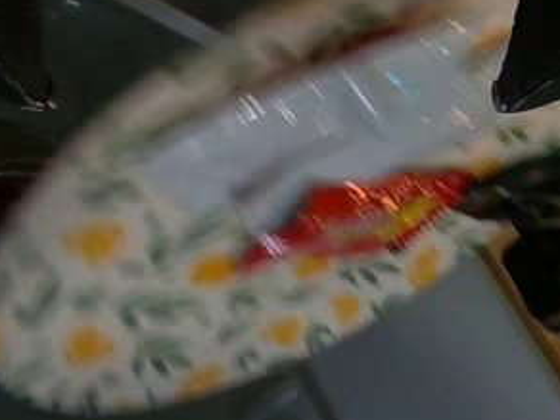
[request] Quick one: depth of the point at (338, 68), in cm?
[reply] 17.0 centimetres
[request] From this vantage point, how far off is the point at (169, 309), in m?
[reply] 0.245 metres
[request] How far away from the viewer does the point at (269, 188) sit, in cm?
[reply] 20.6 centimetres
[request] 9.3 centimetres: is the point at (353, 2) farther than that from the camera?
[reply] Yes
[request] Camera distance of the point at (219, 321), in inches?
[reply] 10.5 inches
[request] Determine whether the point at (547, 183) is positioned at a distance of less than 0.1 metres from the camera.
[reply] No
